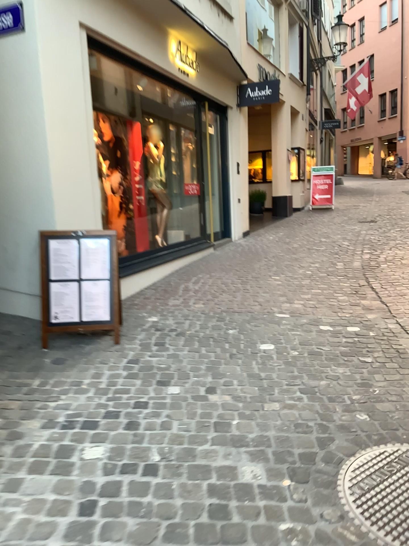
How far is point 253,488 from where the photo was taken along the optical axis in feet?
6.00

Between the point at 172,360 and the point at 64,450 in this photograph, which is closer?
the point at 64,450

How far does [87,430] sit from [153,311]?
197 centimetres

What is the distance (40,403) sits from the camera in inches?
97.3

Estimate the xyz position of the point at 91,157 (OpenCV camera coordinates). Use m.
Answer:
(-0.99, -0.97, 4.04)

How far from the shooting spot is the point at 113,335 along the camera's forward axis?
340 cm

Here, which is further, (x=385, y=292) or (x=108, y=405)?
(x=385, y=292)

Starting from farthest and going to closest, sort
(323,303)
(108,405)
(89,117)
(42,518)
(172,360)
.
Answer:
(323,303) → (89,117) → (172,360) → (108,405) → (42,518)

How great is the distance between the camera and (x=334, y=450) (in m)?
2.08

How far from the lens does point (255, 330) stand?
11.8 ft

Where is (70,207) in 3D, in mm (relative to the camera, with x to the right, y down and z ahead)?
(-1135, -511, 3875)

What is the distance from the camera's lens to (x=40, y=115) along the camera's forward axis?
3523 mm

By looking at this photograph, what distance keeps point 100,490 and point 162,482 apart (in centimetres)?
25

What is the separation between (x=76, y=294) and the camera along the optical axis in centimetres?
334

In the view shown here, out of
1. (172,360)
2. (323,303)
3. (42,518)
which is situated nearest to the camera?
(42,518)

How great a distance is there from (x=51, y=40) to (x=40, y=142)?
82 centimetres

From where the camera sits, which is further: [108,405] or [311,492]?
[108,405]

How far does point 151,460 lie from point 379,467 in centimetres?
98

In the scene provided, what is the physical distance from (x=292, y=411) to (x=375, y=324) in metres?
1.63

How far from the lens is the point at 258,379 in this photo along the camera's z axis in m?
2.77

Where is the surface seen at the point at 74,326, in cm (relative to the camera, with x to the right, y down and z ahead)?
(-94, 43, 331)

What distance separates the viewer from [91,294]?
132 inches

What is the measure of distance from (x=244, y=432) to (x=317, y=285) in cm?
288
